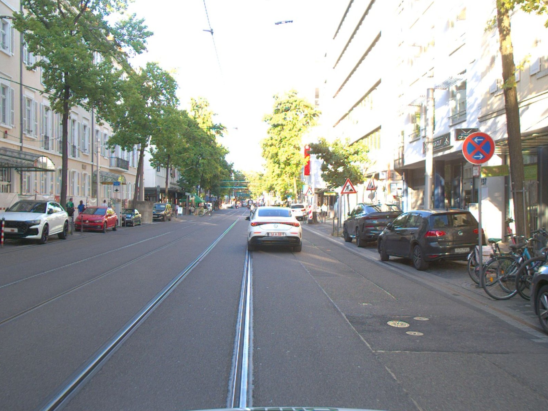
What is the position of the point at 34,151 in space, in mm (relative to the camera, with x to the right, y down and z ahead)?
(-15473, -3294, 35483)

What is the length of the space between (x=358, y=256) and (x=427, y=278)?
517 cm

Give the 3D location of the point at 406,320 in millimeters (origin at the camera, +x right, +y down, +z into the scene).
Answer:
(1810, 1495, 7579)

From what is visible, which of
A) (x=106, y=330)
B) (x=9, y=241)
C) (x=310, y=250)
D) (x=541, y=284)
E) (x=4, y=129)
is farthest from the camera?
(x=4, y=129)

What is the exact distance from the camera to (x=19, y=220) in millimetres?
21716

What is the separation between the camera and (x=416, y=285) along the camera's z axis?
422 inches

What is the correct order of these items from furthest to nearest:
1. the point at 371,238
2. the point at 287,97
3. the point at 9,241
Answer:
the point at 287,97 > the point at 9,241 > the point at 371,238

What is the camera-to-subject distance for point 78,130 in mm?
44374

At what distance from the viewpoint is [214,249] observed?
749 inches

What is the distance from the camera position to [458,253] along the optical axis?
13.5 metres

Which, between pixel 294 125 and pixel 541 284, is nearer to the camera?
pixel 541 284

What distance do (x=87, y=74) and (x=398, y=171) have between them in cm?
2013

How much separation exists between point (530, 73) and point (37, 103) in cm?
2973

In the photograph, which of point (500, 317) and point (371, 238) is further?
point (371, 238)

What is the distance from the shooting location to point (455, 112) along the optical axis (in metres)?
25.1

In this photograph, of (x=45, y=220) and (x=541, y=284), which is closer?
(x=541, y=284)

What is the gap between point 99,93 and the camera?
27739 millimetres

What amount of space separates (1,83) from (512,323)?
30.7 m

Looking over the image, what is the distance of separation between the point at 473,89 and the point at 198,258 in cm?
1355

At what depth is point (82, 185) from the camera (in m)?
45.4

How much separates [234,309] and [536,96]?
44.3 feet

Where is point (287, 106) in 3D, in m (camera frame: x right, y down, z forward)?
(1.60, -11.01, 64.16)

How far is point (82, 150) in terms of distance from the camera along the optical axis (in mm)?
45439
